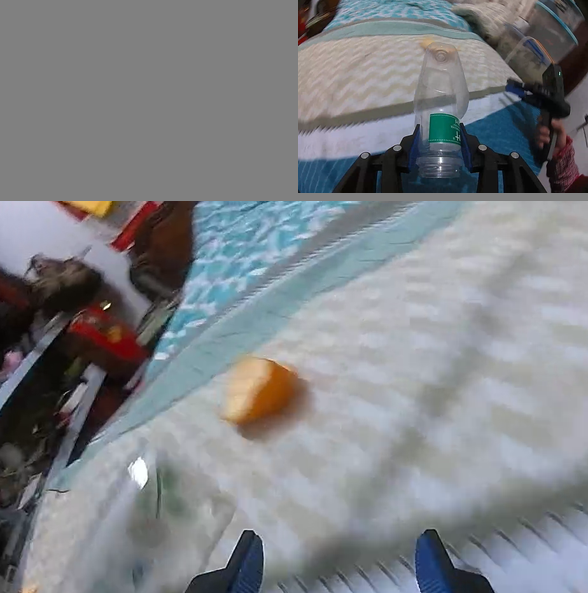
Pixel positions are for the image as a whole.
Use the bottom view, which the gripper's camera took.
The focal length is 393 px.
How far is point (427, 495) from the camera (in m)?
0.159
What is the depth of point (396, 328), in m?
0.244
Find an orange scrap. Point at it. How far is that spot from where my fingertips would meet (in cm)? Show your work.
Where the fingertips would meet: pixel (339, 558), depth ~ 12.9 cm
Orange scrap: pixel (259, 390), depth ~ 27.3 cm
Ahead = object depth - fingertip depth = 27.3 - 12.9 = 14.4 cm
Right of the fingertips ~ -5.5 cm
Down from the fingertips ~ -7.8 cm
Total distance = sqrt(ahead**2 + right**2 + down**2) = sqrt(14.4**2 + (-5.5)**2 + (-7.8)**2) = 17.3 cm
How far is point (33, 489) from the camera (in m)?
1.130
